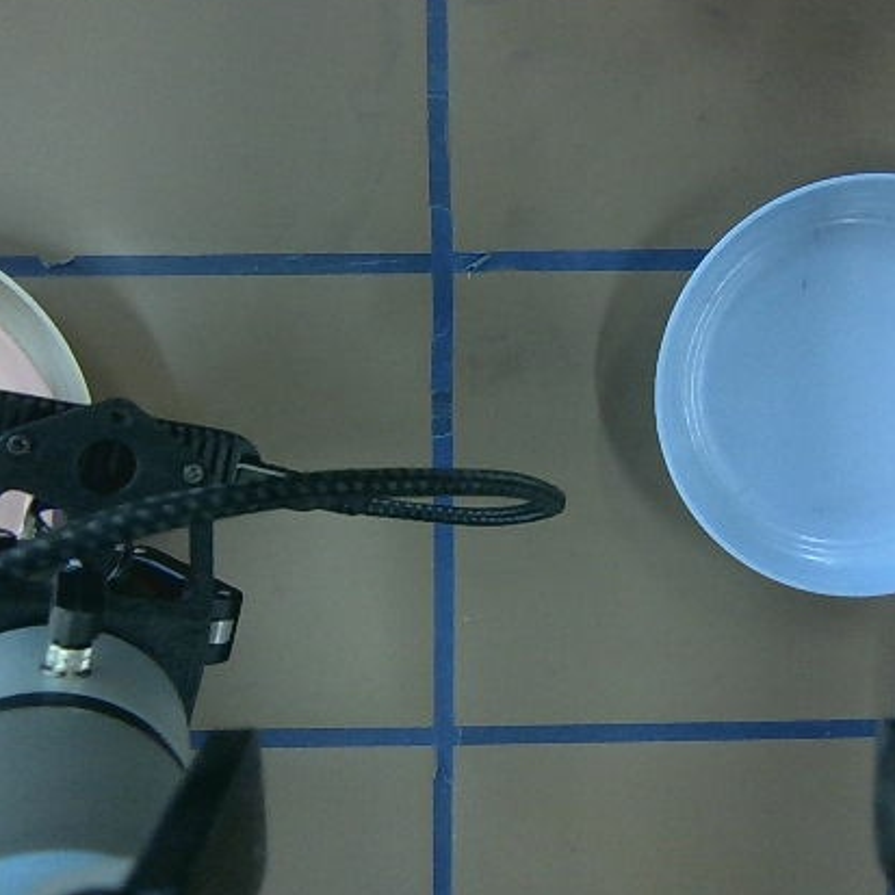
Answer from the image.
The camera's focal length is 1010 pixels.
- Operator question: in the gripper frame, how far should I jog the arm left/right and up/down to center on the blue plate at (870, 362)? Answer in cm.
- right 17.3 cm, then up 3.1 cm
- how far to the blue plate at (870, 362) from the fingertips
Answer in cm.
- 38.0 cm
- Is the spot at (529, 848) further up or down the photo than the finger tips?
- down
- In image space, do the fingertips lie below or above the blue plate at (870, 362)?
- below
